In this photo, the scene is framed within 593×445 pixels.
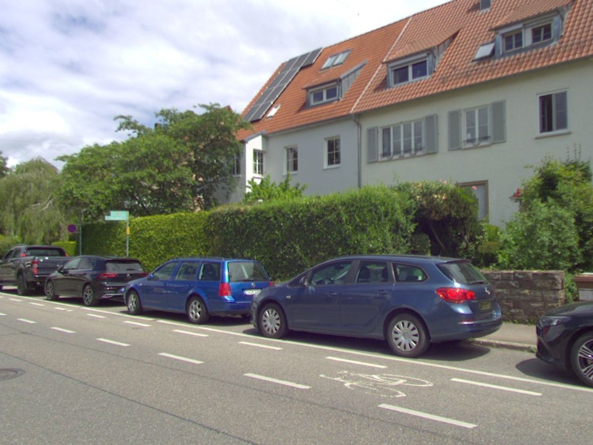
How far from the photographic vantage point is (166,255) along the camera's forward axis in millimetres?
19014

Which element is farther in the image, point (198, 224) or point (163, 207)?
point (163, 207)

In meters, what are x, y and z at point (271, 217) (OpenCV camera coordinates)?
(-0.72, -0.15, 15.21)

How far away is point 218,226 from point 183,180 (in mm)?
6474

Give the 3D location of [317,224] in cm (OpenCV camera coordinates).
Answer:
(57, 4, 1404)

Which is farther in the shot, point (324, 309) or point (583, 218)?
point (583, 218)

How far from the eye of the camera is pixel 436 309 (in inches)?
283

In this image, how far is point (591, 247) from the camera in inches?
436

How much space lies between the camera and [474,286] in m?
7.34

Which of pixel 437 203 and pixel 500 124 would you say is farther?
pixel 500 124

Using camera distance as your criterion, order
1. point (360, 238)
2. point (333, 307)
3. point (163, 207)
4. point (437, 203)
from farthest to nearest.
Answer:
point (163, 207)
point (437, 203)
point (360, 238)
point (333, 307)

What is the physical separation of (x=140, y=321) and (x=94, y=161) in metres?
12.9

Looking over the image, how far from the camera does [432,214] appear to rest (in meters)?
14.4

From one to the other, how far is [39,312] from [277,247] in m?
6.62

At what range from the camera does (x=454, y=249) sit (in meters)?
16.0

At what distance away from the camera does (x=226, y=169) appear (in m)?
28.3

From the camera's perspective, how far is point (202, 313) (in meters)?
10.8

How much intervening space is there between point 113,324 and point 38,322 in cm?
171

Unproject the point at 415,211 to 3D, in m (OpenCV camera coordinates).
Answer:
(3.39, -0.31, 14.47)

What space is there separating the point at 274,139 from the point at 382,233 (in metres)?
15.5

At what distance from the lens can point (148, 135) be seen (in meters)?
26.7

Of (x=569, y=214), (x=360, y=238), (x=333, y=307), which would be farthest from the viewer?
(x=360, y=238)

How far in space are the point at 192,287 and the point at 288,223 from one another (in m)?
4.34
